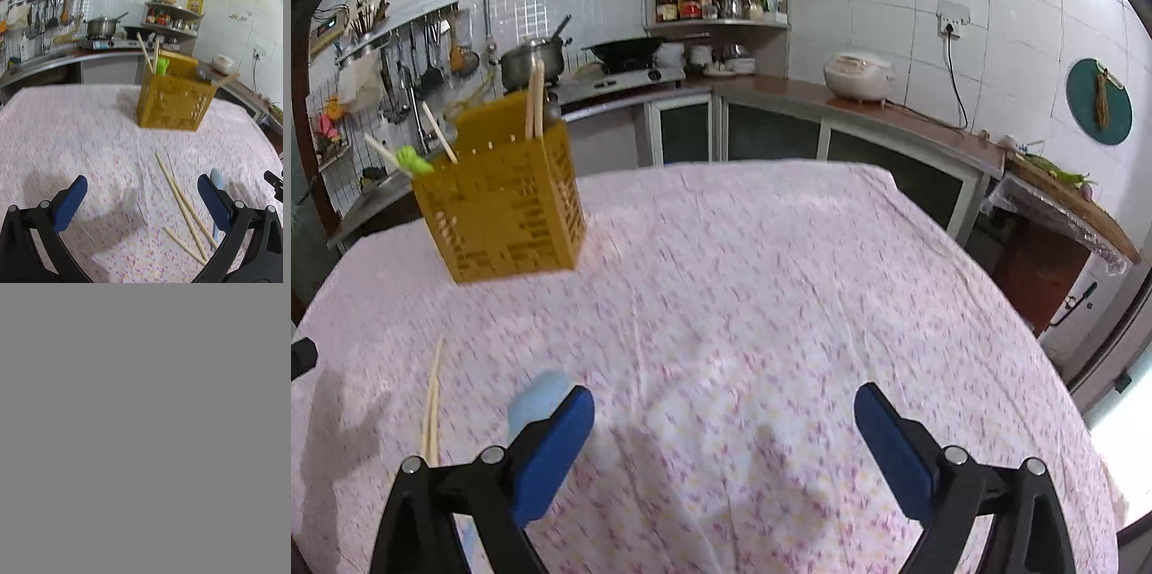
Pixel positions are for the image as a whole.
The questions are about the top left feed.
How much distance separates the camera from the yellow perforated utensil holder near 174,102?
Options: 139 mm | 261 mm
261 mm
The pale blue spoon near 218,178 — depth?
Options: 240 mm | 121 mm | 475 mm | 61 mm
240 mm
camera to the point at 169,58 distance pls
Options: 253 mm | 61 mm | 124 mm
253 mm
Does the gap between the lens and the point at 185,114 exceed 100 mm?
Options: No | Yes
Yes
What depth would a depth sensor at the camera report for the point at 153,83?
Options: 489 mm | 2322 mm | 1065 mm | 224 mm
224 mm
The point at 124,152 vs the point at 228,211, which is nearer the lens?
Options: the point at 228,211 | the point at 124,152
the point at 228,211
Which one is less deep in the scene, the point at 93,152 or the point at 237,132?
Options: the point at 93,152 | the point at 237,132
the point at 93,152
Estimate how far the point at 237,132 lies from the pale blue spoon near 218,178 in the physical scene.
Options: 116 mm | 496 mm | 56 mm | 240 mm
240 mm
